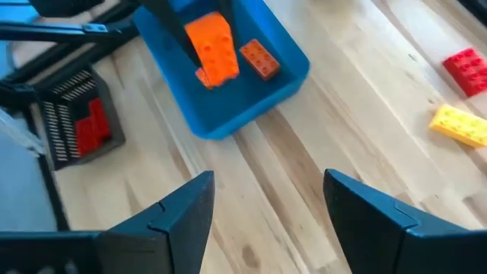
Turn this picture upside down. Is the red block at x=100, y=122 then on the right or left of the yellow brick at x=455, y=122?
Right.
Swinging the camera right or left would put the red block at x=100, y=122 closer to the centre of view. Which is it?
Left.
